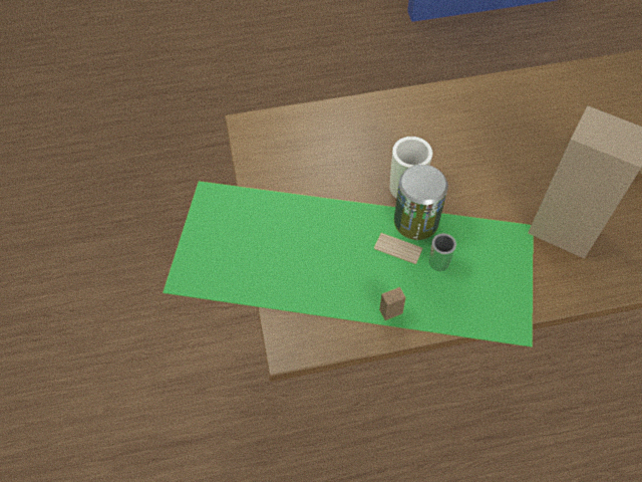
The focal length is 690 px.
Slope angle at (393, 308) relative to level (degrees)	90°
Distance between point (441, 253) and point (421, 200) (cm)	8.6 cm
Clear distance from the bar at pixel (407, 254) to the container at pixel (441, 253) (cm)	1.6 cm
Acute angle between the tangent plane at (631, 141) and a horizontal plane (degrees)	0°
